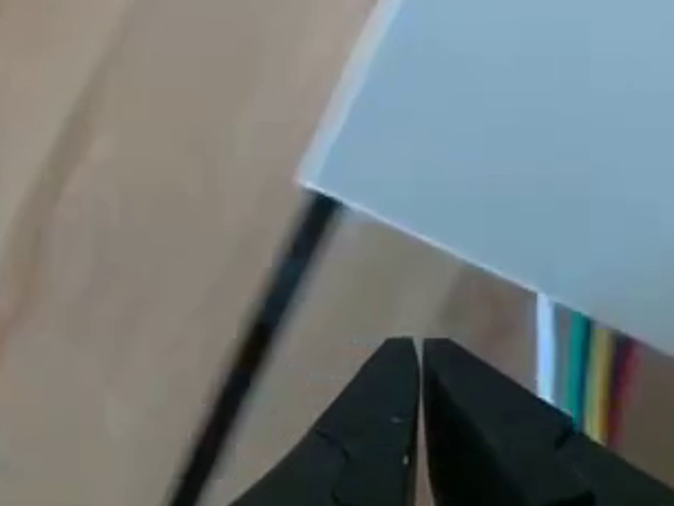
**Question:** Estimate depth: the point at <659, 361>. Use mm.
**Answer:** 136mm from the camera.

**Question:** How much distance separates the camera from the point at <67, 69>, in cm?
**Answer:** Estimated at 16.5cm.

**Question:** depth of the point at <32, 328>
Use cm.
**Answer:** Estimated at 16.1cm.

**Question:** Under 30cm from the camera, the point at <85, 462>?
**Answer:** yes

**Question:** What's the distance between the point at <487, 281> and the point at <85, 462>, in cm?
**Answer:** Around 9.4cm, point to point.

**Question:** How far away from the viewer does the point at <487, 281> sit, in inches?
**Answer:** Around 5.6in.

